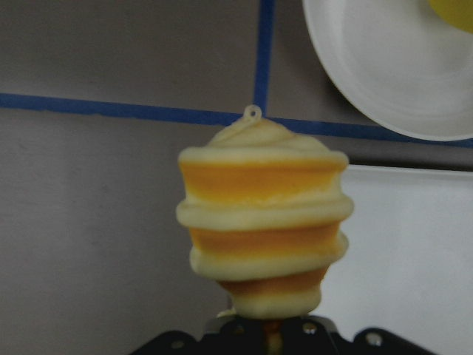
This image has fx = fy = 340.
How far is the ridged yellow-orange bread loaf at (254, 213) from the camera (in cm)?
11.1
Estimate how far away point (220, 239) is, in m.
0.103
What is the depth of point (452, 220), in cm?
27.1
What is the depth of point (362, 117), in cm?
25.3
